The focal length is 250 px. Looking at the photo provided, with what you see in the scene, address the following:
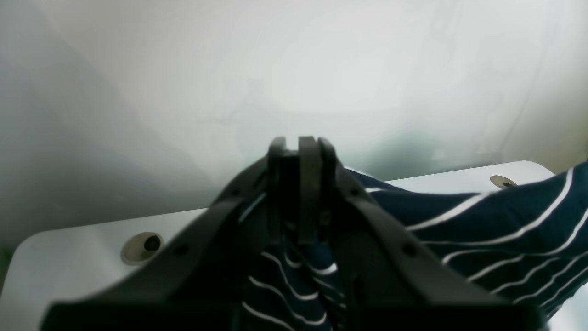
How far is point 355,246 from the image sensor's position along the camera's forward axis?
80mm

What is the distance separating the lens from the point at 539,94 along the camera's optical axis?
678 millimetres

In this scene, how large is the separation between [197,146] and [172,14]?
9.31 inches

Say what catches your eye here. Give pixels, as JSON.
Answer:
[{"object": "t-shirt", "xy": [506, 220]}]

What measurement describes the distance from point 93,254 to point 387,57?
0.672 m

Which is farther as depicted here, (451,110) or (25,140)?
(451,110)

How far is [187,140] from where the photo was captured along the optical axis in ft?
1.672

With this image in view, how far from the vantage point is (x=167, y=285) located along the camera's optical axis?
51mm

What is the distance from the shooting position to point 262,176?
3.78 inches

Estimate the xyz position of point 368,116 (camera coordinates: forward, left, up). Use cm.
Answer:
(59.0, -16.4, 12.2)

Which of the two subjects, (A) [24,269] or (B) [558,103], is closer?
(A) [24,269]

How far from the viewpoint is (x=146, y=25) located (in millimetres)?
385

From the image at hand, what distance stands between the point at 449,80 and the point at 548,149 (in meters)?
0.563

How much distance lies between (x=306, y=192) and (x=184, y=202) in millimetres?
562

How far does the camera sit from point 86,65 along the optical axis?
395 millimetres

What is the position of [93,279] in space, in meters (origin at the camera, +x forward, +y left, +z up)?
(0.404, 0.337, -0.182)

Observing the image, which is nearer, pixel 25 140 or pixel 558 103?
pixel 25 140

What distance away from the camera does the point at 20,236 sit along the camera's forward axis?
0.526m
